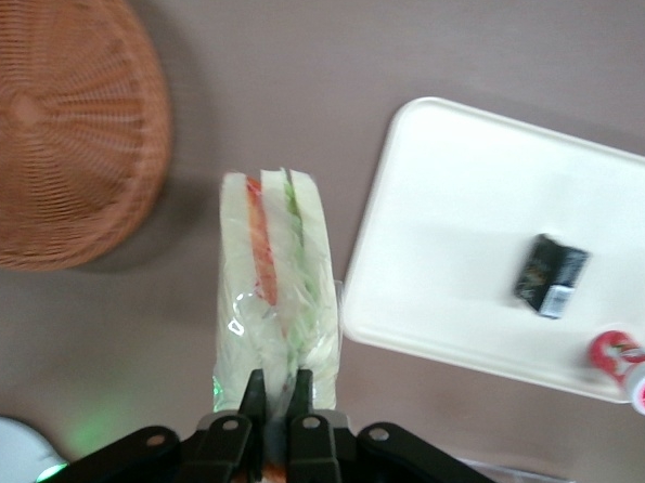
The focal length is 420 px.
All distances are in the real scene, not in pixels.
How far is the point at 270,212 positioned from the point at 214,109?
9.58 inches

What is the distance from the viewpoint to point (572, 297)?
0.452 m

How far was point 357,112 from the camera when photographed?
40.9 cm

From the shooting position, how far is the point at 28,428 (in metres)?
0.527

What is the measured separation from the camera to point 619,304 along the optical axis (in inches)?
17.79

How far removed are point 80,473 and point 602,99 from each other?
0.480m

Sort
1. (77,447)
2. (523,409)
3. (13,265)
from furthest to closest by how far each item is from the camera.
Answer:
(77,447) → (523,409) → (13,265)

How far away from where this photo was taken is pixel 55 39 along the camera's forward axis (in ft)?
1.279

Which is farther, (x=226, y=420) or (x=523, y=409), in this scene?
(x=523, y=409)

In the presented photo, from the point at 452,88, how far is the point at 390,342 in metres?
0.275

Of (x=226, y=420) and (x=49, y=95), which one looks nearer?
(x=226, y=420)

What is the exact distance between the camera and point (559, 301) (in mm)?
398

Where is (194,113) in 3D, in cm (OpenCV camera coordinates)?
(-12.5, -12.5, 41.5)

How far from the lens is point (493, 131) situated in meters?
0.407

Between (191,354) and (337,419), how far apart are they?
40.5 centimetres

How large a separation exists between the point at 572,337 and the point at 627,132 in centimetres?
22.5

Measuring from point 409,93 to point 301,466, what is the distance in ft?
1.235

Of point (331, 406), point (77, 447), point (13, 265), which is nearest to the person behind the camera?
point (331, 406)

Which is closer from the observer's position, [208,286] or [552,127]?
[552,127]

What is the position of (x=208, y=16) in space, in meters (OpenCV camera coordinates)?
(-0.104, -0.207, 0.391)

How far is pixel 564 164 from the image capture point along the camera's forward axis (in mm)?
413

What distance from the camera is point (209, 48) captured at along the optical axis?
1.308 ft

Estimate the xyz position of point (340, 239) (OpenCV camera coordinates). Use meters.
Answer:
(0.020, -0.002, 0.445)
